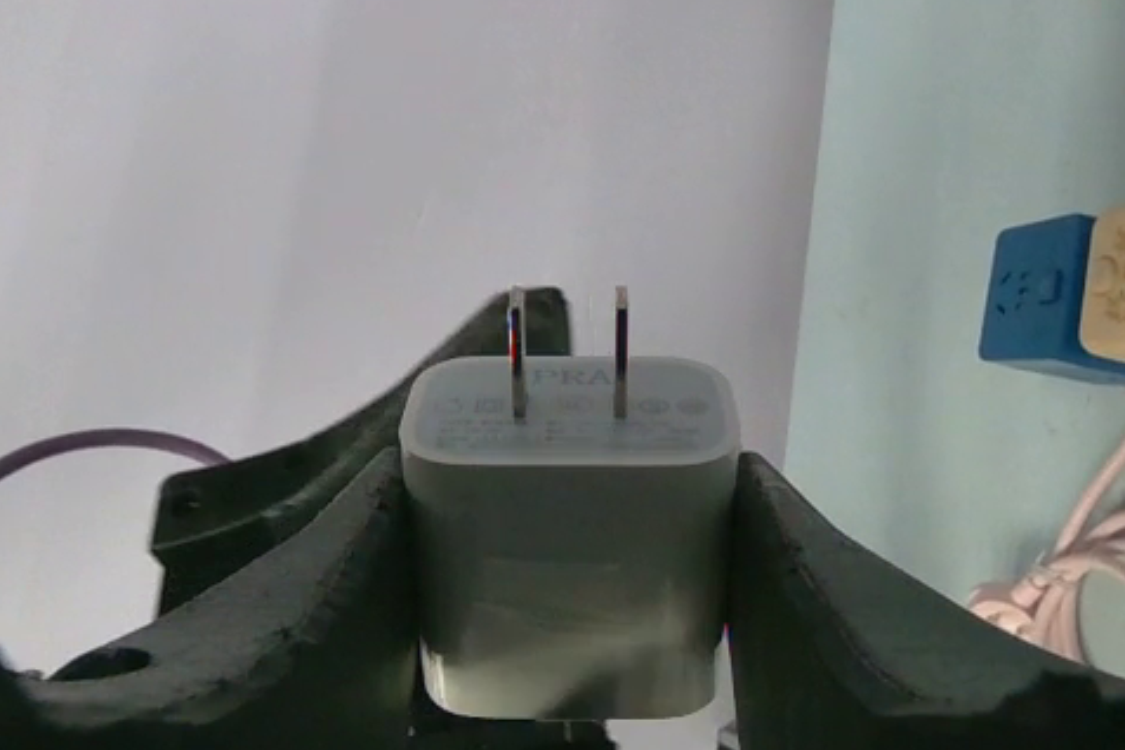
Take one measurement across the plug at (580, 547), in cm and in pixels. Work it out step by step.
Real span ≈ 4.9 cm
Opposite edges: (562, 358), (597, 717)
Span in pixels = √((597 - 562)² + (717 - 358)²) = 361 px
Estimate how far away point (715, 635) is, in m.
0.134
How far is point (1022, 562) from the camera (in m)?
0.525
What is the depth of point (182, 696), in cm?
6.8
